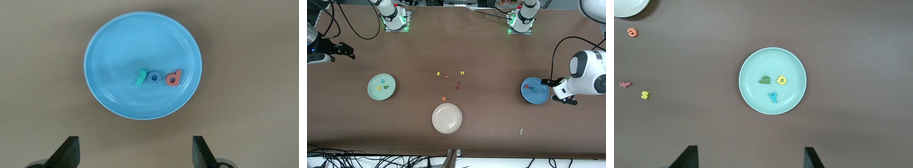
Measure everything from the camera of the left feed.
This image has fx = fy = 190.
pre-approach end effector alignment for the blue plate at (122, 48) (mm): 35 left, then 80 up
